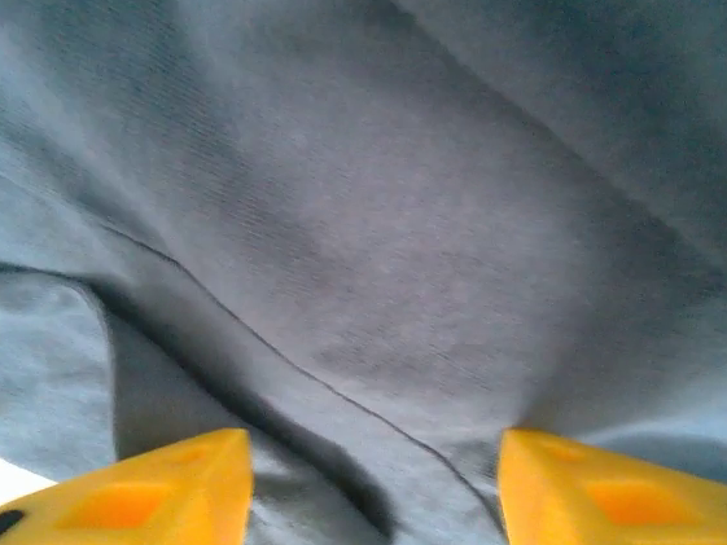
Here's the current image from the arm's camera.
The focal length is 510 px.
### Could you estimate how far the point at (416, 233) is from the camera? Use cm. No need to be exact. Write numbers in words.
eight centimetres

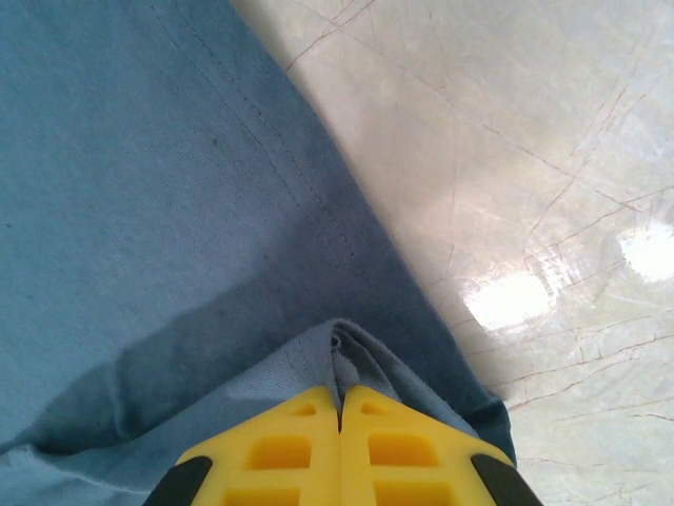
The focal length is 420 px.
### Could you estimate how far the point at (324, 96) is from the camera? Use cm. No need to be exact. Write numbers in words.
eleven centimetres

